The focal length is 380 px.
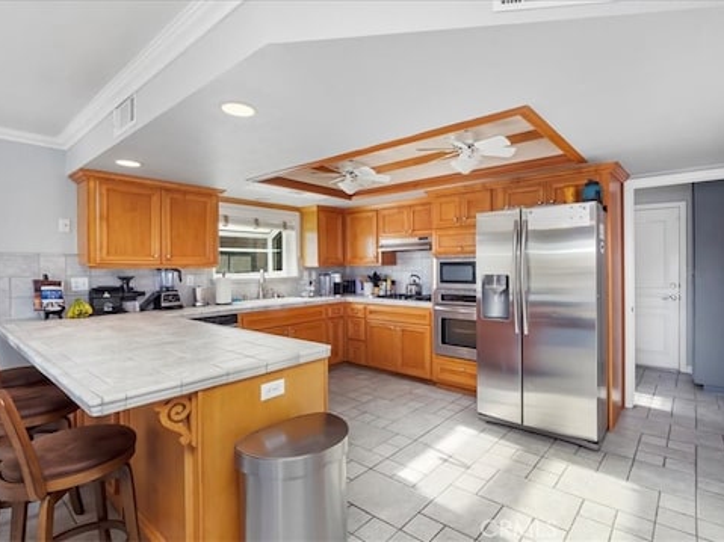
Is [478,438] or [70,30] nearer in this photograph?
[70,30]

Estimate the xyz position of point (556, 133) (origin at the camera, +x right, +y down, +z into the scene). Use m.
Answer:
(1.23, -0.86, 2.26)

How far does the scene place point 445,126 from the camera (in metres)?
2.17

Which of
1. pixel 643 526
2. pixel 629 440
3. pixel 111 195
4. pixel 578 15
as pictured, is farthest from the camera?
pixel 111 195

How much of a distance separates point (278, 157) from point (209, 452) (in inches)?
83.3

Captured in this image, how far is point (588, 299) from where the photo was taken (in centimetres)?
268

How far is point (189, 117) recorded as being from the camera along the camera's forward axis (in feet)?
7.22

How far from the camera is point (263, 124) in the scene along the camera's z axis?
2311 mm

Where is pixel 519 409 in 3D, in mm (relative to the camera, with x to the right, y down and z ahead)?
(1310, 1147, 3027)

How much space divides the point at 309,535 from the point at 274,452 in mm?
364

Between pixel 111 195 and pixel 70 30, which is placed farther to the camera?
pixel 111 195

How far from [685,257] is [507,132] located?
3314 millimetres

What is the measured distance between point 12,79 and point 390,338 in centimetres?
384

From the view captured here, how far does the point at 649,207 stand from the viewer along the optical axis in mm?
4368

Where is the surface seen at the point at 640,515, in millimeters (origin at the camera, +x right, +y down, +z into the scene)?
(1509, 1324, 1909)

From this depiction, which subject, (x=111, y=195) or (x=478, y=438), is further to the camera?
(x=111, y=195)

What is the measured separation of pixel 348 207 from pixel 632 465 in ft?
14.4

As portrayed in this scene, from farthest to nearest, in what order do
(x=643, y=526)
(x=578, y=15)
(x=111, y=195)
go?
(x=111, y=195) > (x=643, y=526) > (x=578, y=15)

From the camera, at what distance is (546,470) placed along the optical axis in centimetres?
244

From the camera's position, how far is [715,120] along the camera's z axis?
6.50 feet

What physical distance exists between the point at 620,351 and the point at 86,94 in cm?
455

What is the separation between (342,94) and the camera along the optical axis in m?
1.84

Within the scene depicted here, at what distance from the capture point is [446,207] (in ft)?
13.4
